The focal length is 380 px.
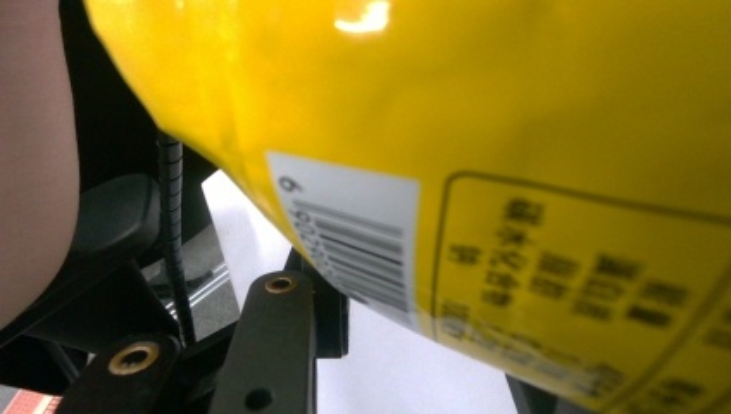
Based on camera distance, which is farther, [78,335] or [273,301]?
[78,335]

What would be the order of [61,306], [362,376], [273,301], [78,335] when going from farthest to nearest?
[78,335] → [61,306] → [362,376] → [273,301]

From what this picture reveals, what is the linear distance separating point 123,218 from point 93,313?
0.088 m

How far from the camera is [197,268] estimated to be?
4.505 feet

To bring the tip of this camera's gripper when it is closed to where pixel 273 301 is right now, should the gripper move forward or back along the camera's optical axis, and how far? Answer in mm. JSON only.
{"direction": "back", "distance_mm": 30}

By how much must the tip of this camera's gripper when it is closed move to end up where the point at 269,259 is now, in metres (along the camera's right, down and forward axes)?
(-0.084, 0.036, 0.185)

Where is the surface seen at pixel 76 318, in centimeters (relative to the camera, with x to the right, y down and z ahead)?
(-22.1, 8.6, 28.5)

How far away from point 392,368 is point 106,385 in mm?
167

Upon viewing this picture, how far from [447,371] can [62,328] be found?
289mm

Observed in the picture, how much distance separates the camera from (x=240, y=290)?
290mm

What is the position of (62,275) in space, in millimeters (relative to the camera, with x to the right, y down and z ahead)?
(-205, 47, 252)

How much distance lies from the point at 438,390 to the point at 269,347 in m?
0.149

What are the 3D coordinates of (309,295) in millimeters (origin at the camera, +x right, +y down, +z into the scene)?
(-13, 20, 85)

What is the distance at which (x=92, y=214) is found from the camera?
0.931 ft

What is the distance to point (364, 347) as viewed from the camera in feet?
0.727

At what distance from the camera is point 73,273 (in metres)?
0.253

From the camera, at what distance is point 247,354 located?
0.068 metres

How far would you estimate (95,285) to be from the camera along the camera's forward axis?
279 millimetres

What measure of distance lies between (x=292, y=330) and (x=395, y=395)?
0.148 metres

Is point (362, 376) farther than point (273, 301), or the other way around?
point (362, 376)

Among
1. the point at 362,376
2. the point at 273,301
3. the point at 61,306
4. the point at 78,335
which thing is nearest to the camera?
the point at 273,301

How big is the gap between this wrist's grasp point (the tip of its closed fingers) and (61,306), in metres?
0.276

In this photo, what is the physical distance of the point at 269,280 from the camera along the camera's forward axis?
90mm

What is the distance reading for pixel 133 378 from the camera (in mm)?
65

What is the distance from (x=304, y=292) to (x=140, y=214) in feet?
0.751

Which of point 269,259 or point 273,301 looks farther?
point 269,259
